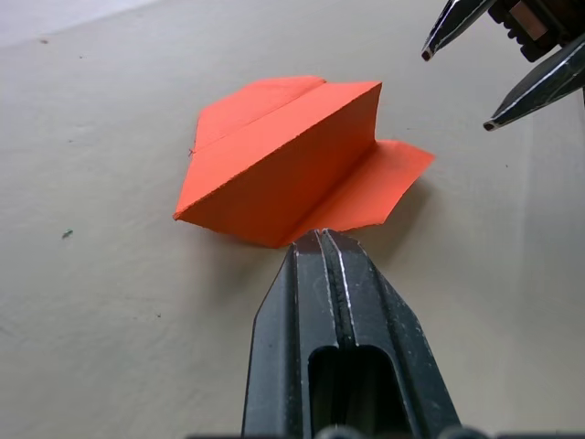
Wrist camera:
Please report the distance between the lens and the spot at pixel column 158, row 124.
174 mm
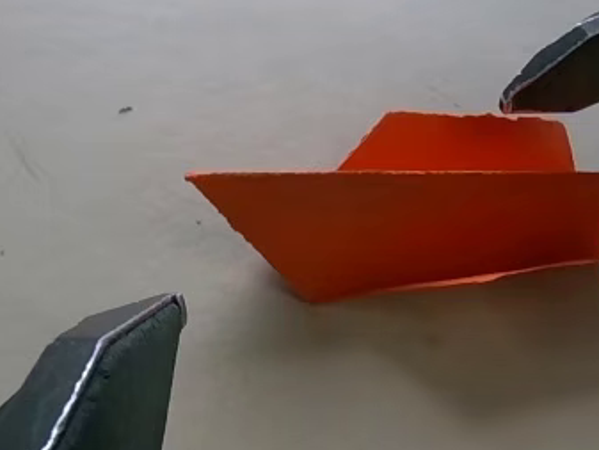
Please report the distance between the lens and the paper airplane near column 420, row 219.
181 mm
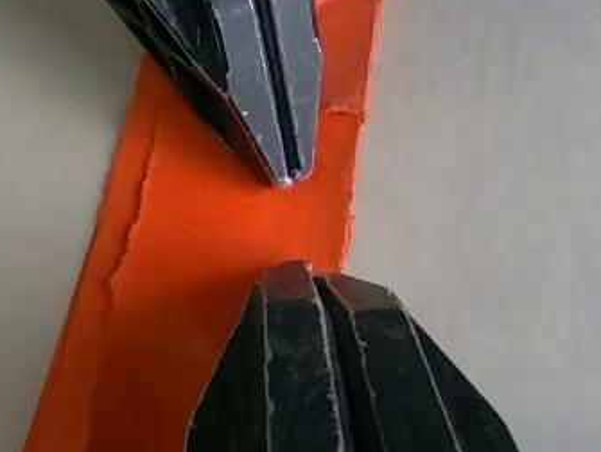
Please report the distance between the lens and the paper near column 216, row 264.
110 mm
